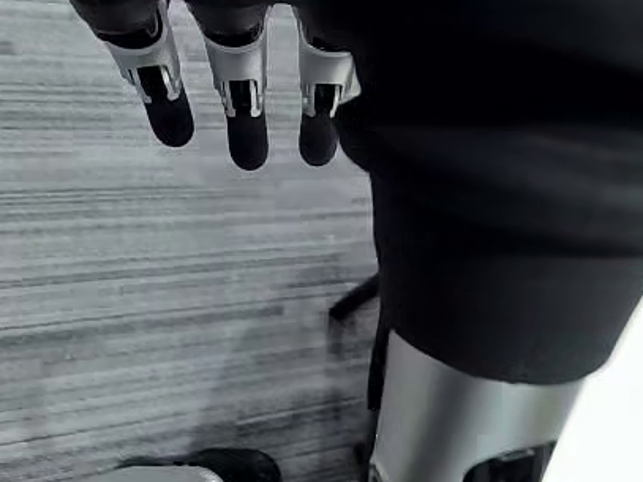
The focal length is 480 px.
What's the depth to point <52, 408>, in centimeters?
58.0
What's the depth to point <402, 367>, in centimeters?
8.1
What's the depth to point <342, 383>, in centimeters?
66.5
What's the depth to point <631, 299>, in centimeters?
6.6
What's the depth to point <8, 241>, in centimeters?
62.6
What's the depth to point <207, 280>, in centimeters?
66.6
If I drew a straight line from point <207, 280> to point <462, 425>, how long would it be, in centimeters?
61.6
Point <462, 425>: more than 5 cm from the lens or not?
yep
